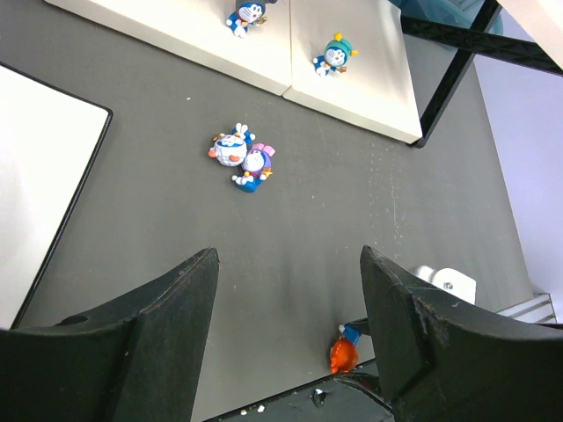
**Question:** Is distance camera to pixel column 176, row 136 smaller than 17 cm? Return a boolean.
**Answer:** False

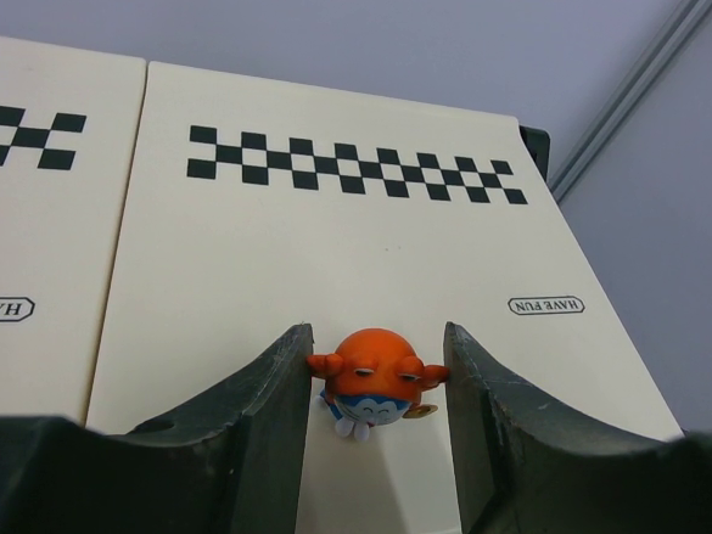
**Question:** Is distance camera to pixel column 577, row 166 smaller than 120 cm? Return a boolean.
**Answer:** True

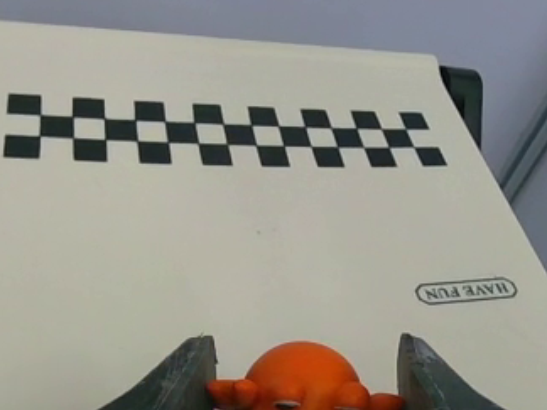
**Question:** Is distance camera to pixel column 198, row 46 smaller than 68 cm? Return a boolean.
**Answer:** True

